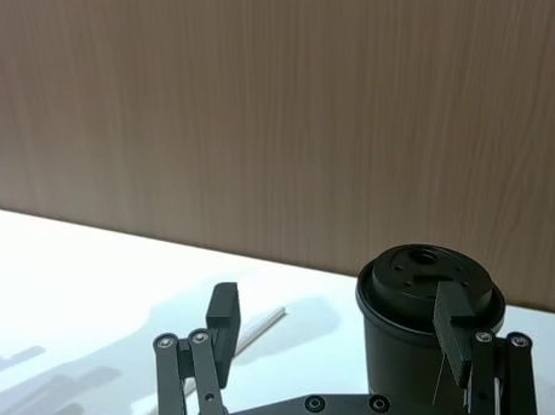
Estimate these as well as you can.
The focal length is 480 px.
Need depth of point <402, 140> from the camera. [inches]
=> About 16.5 inches
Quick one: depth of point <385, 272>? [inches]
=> About 11.5 inches
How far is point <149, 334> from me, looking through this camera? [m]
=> About 0.417 metres
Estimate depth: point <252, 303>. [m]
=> About 0.456 metres
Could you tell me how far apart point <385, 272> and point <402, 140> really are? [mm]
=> About 166 millimetres
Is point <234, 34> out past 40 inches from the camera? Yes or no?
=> No
